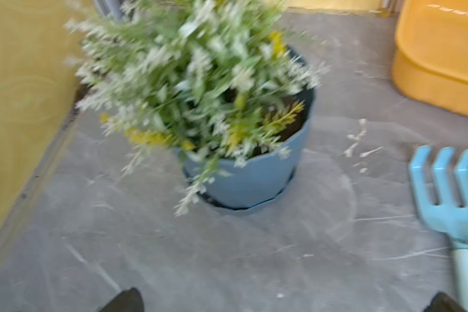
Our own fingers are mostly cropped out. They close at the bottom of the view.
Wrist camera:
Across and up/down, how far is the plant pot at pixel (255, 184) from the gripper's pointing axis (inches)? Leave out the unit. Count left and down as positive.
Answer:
[+0.7, +2.0]
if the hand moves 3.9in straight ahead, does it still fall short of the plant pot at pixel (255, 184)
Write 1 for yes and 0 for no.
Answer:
1
